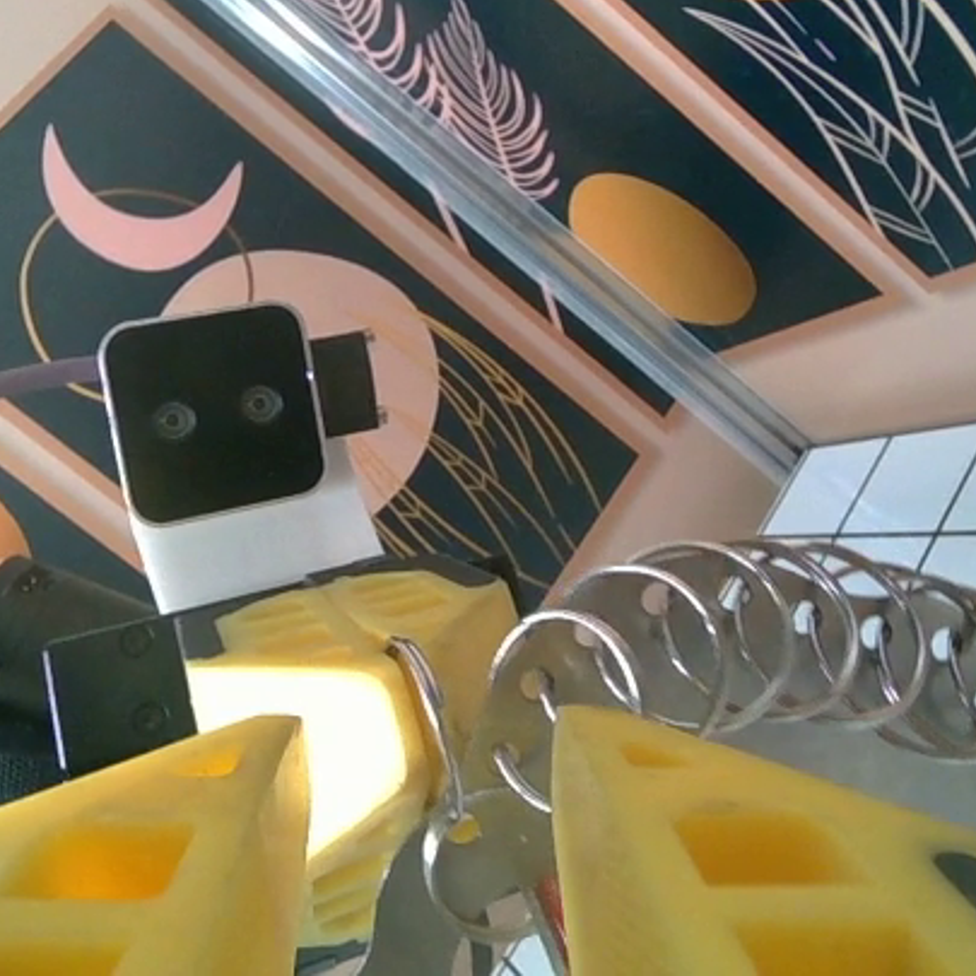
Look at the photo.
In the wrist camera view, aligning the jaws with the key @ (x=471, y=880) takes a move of 1 cm to the right and 3 cm down.
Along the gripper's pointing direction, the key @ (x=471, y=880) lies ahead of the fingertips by 1 cm.
